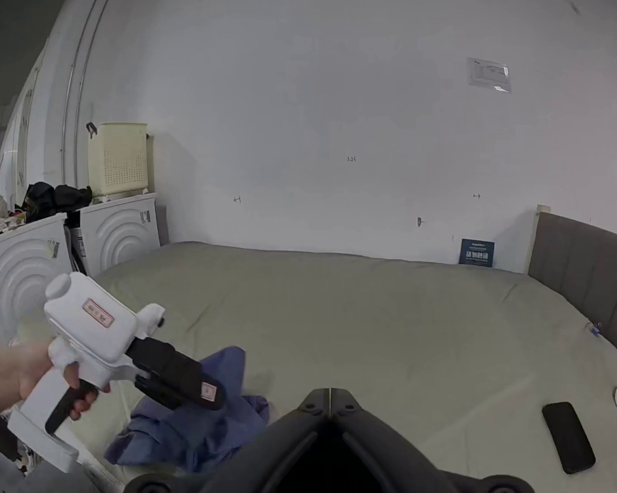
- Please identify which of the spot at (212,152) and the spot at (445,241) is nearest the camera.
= spot at (445,241)
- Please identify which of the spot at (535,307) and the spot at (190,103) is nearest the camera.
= spot at (535,307)
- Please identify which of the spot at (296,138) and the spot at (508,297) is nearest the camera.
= spot at (508,297)
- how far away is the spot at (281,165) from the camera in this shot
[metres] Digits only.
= 1.29
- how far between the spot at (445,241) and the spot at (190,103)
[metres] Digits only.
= 1.70
